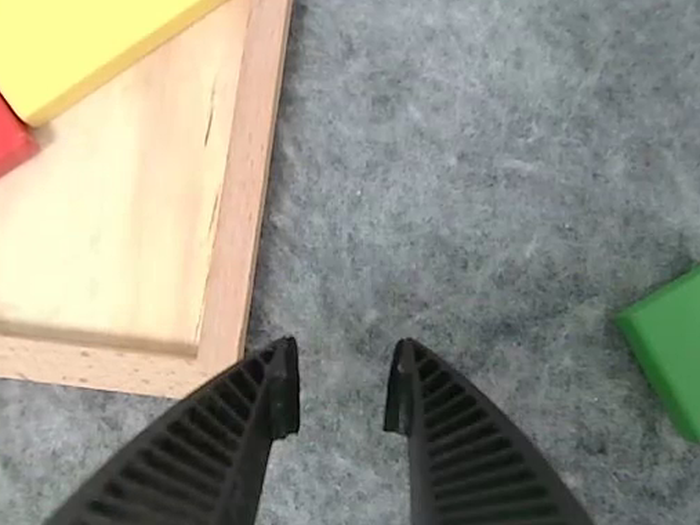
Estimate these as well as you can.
**Question:** Checking: how far is pixel (668, 36) from my camera right now in centimeters? Format: JSON
**Answer:** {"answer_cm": 17.6}

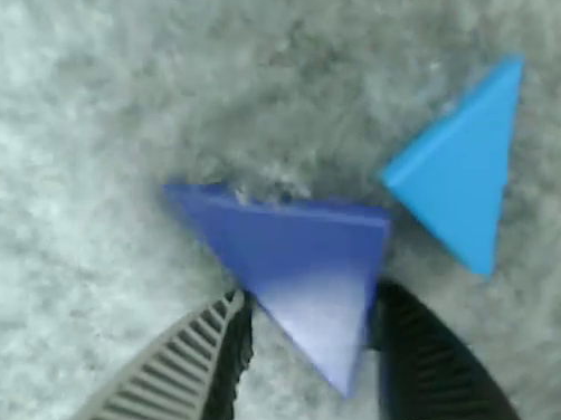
**Question:** Checking: how far is pixel (310, 28) from my camera right now in centimeters? Format: JSON
**Answer:** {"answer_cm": 10.1}

